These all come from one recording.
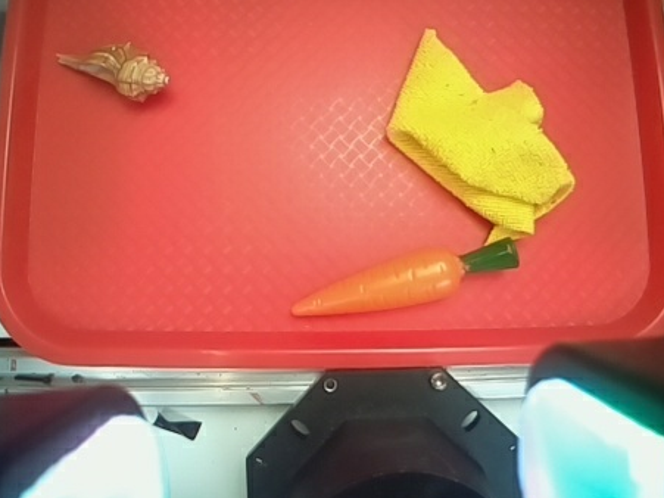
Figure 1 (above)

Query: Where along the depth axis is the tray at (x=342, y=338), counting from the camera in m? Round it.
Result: 0.28 metres
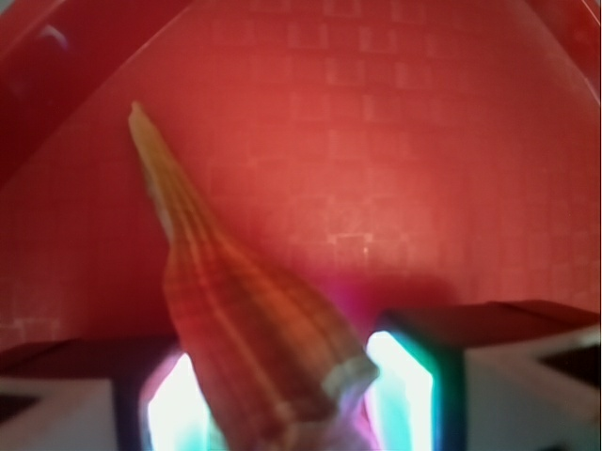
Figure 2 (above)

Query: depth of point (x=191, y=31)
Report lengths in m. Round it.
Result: 0.07 metres
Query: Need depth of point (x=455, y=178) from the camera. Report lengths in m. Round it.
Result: 0.08 metres
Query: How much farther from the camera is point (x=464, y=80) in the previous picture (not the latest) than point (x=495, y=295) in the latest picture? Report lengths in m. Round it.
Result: 0.18 metres
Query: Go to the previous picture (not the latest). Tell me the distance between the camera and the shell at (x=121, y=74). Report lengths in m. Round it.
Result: 0.27 metres
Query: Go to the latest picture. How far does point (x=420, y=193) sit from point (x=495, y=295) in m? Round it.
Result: 0.04 metres
